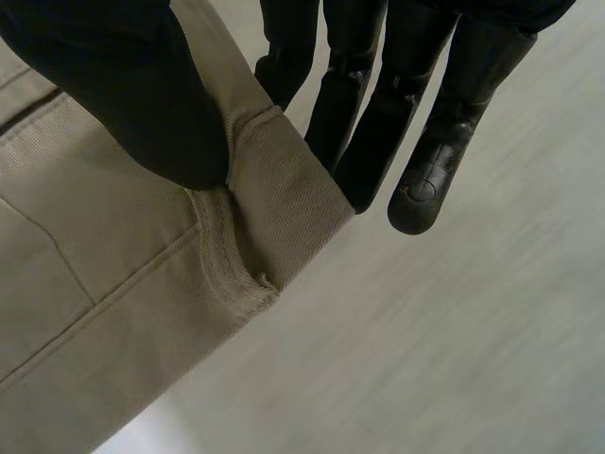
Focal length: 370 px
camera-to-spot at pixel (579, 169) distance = 22 in
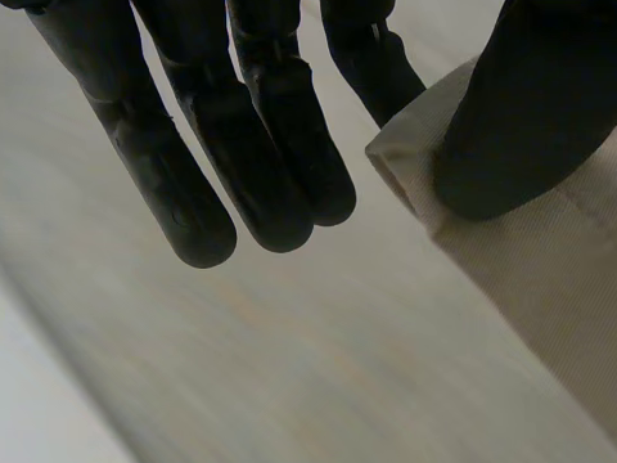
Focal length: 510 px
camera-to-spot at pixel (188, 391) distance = 24 in
